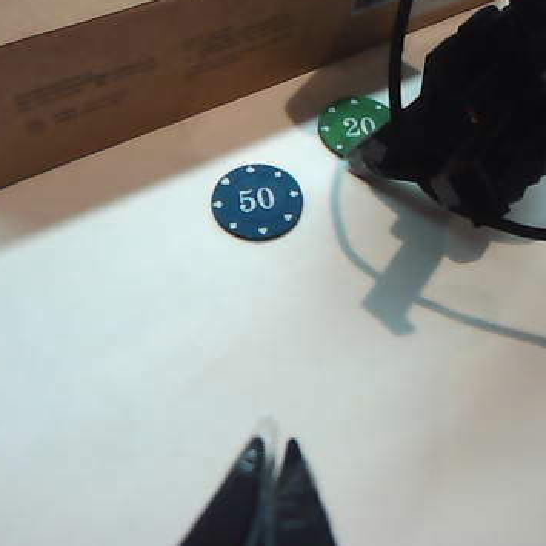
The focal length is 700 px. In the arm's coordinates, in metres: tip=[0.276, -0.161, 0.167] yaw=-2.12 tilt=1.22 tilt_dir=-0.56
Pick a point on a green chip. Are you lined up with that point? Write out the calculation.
Green chip: at (356, 125)
Spot straight below the gripper: below the picture
Offset right in the picture ≈ 0.019 m
Offset up in the picture ≈ 0.200 m
Picture right, in the arm's axes = (cos(yaw), sin(yaw)) = (cos(-2.12), sin(-2.12)) = (-0.522, -0.853)
Picture up, in the arm's axes = (-sin(yaw), cos(yaw)) = (0.853, -0.522)
Move = offset right * picture right + offset up * picture up = 0.019 * (-0.522, -0.853) + 0.200 * (0.853, -0.522) = (0.161, -0.121) m
New position = tip + move = (0.276, -0.161) + (0.161, -0.121) = (0.437, -0.282) m
Distance to move = sqrt(0.161^2 + (-0.121)^2) = 0.201 m
Lined up (within 0.02 m)? 0.201 >= 0.02, so no
